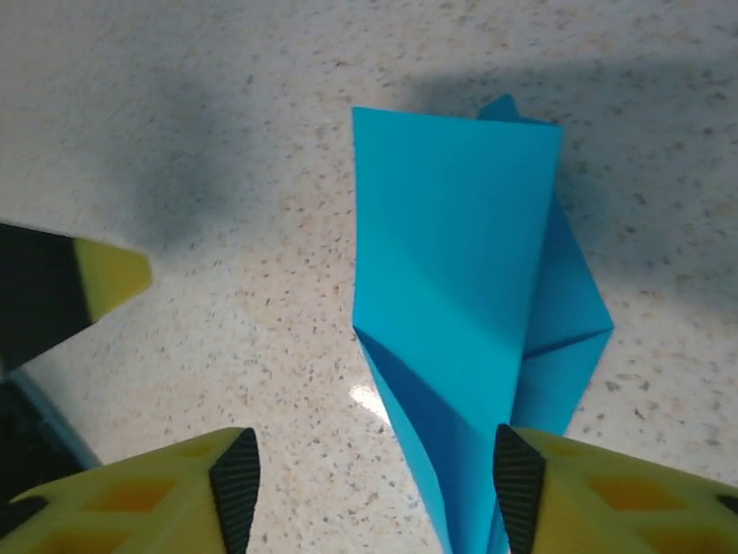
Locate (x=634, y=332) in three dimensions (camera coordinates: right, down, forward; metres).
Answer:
(0.091, 0.018, 0.154)

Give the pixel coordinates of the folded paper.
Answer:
(456, 266)

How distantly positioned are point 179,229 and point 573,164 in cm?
23.3

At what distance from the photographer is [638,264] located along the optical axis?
0.15m

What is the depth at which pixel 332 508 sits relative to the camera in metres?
0.23

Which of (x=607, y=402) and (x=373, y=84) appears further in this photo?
(x=373, y=84)

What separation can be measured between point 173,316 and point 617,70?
0.893 feet

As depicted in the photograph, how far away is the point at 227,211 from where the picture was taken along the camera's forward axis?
0.26 m

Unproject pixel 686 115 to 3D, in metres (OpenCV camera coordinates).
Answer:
(0.103, -0.054, 0.146)

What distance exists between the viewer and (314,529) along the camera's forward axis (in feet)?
0.76

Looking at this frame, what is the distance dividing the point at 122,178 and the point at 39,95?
159mm

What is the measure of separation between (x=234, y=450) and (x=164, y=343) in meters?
0.25

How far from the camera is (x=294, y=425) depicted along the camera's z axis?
23.8 centimetres

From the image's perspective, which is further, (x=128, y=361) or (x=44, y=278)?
(x=128, y=361)

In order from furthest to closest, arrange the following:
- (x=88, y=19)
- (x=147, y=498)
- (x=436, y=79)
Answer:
(x=88, y=19) > (x=436, y=79) > (x=147, y=498)

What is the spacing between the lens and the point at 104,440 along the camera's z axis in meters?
0.34

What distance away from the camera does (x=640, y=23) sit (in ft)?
0.50

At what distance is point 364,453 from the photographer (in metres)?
0.21
